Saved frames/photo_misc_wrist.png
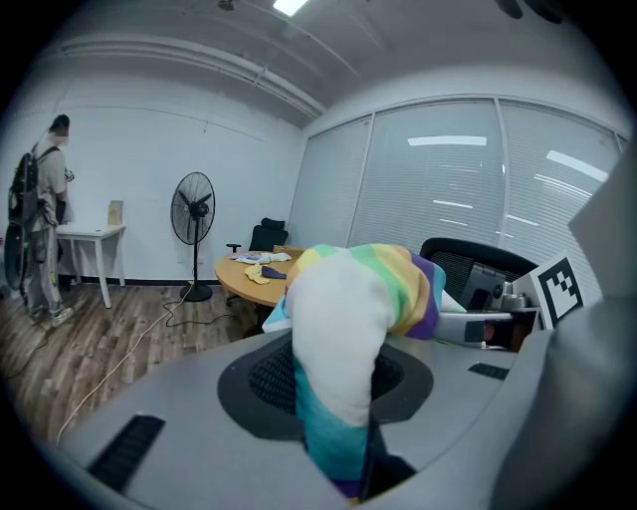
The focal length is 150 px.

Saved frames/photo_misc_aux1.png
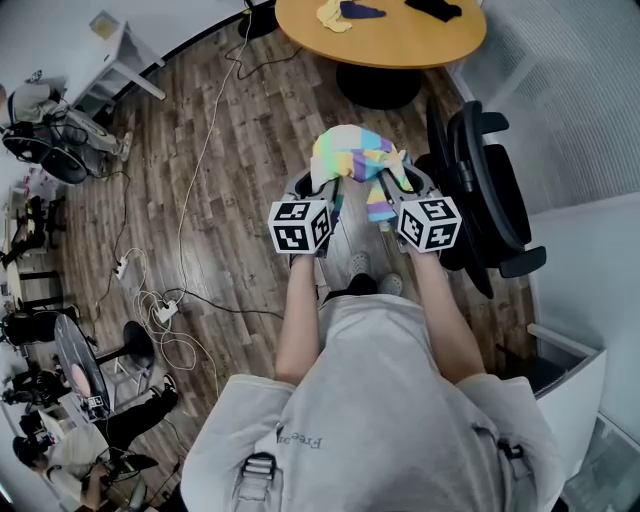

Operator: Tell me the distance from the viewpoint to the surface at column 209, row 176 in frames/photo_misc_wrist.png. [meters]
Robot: Approx. 1.5 m
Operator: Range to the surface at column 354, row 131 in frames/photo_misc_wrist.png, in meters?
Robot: Approx. 1.3 m
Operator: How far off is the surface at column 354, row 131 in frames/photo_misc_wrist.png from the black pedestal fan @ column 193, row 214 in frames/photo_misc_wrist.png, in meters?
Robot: Approx. 1.9 m
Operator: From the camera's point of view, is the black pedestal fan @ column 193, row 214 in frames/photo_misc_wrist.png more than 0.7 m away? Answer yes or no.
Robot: Yes
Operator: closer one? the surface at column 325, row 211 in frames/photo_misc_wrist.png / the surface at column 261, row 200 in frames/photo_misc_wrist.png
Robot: The surface at column 325, row 211 in frames/photo_misc_wrist.png
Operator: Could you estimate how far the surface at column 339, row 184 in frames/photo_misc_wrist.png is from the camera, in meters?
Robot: Approx. 1.4 m
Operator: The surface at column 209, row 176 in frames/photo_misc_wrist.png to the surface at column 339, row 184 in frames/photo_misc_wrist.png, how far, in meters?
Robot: Approx. 1.5 m
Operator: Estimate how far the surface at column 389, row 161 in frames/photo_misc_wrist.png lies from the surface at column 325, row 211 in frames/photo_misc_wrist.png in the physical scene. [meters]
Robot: Approx. 0.8 m
